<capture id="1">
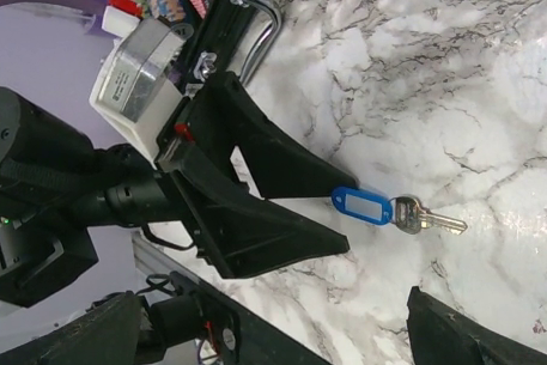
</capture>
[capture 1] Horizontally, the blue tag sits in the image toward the right.
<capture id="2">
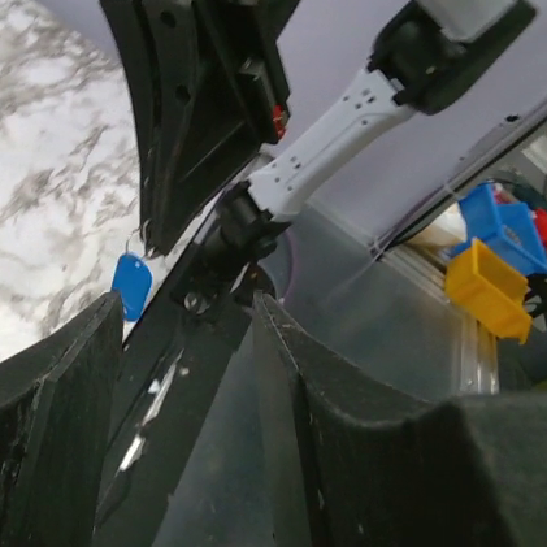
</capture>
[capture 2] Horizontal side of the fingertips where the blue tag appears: left
